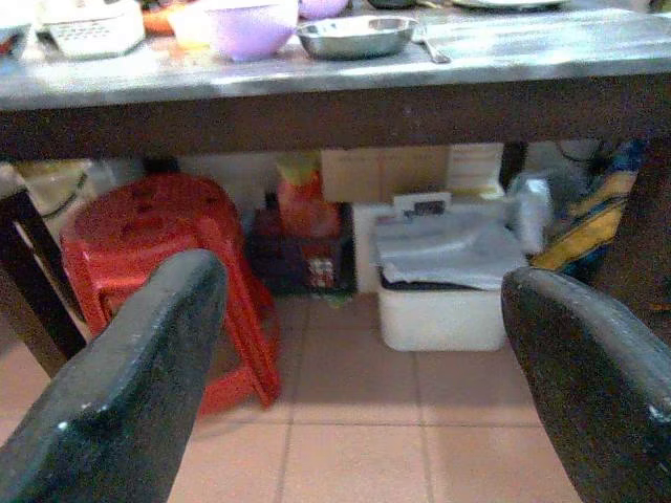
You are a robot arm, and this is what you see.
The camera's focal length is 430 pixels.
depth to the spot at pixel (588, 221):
0.933 meters.
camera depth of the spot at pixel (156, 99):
0.460 meters.
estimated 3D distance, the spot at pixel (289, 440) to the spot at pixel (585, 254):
0.778 meters.
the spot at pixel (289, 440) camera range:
0.900 meters.
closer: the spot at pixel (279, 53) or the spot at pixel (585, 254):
The spot at pixel (279, 53).
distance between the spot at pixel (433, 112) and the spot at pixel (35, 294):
0.738 meters.
